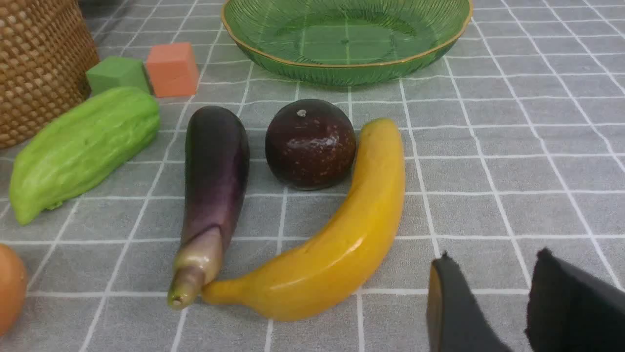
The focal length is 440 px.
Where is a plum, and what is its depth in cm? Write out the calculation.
Location: (310, 144)
Opposite edges: (265, 144), (356, 144)
Apparent size = 356 - 265 = 91 px
Actual size ≈ 6.5 cm
Depth = focal length × actual size / apparent size = 440 × 6.5 / 91 = 31.4 cm
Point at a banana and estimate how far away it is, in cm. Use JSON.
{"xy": [336, 239], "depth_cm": 23.7}
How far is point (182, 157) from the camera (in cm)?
36.2
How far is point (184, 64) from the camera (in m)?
0.406
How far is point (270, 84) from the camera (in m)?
0.438
